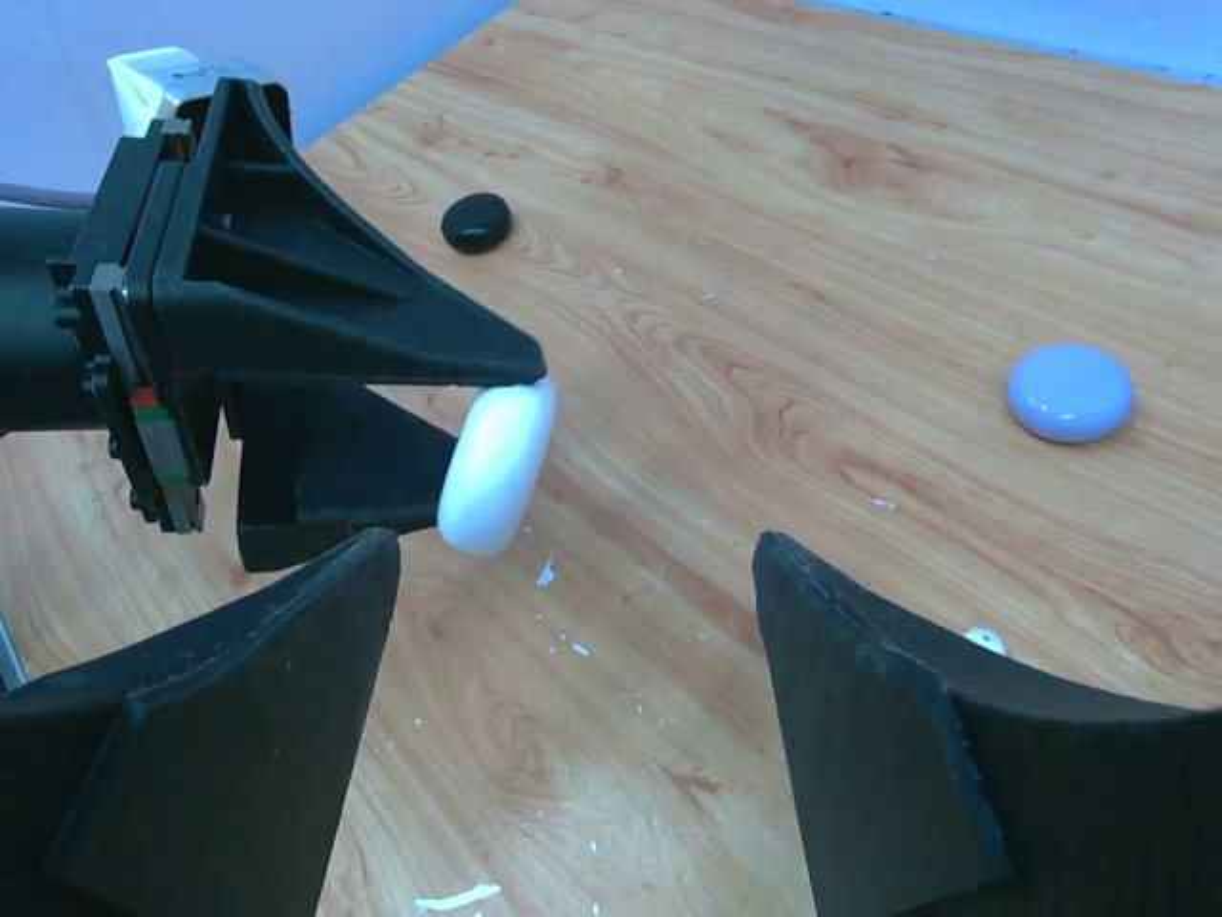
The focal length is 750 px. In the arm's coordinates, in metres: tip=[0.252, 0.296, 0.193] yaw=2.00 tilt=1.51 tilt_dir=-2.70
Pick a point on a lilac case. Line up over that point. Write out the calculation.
Lilac case: pixel (1070, 392)
Where the gripper would land: (687, 774)
Error right in the image ≈ 0.182 m
Error up in the image ≈ 0.145 m
Image right, in the arm's axes = (cos(yaw), sin(yaw)) = (cos(2.00), sin(2.00)) = (-0.416, 0.909)
Image up, in the arm's axes = (-sin(yaw), cos(yaw)) = (-0.909, -0.416)
Move = error right × image right + error up × image up = 0.182 × (-0.416, 0.909) + 0.145 × (-0.909, -0.416) = (-0.208, 0.105) m
Target = tip + move = (0.252, 0.296) + (-0.208, 0.105) = (0.044, 0.401) m
Distance to move = √((-0.208)² + 0.105²) = 0.233 m
Lined up before moving (within 0.02 m)? 0.233 ≥ 0.02, so no
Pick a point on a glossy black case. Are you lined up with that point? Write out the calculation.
Glossy black case: pixel (476, 222)
Where the gripper would land: (687, 774)
Error right in the image ≈ -0.118 m
Error up in the image ≈ 0.350 m
Image right, in the arm's axes = (cos(yaw), sin(yaw)) = (cos(2.00), sin(2.00)) = (-0.416, 0.909)
Image up, in the arm's axes = (-sin(yaw), cos(yaw)) = (-0.909, -0.416)
Move = error right × image right + error up × image up = -0.118 × (-0.416, 0.909) + 0.350 × (-0.909, -0.416) = (-0.269, -0.253) m
Target = tip + move = (0.252, 0.296) + (-0.269, -0.253) = (-0.017, 0.043) m
Distance to move = √((-0.269)² + (-0.253)²) = 0.369 m
Lined up (within 0.02 m)? 0.369 ≥ 0.02, so no
